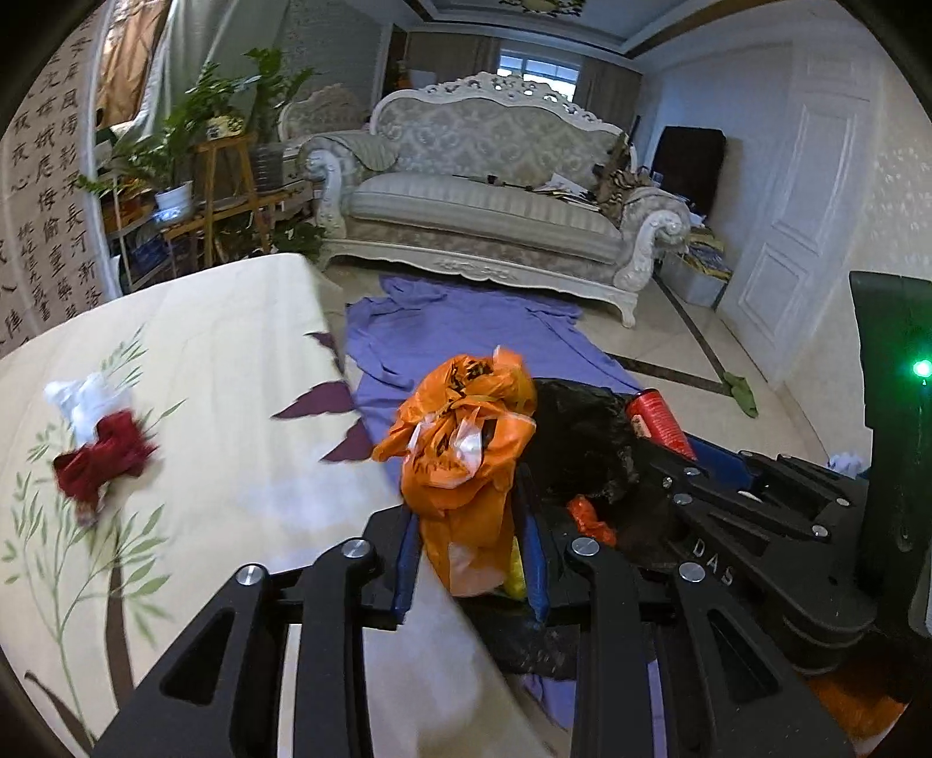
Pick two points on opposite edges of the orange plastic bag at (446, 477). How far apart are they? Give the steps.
Physical size ≈ 6.8 cm
Opposite edges: (431, 562), (469, 356)
Size in the image = √((469 − 431)² + (562 − 356)²) = 209 px
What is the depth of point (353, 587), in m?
0.064
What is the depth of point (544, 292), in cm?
170.2
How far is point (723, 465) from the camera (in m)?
0.141
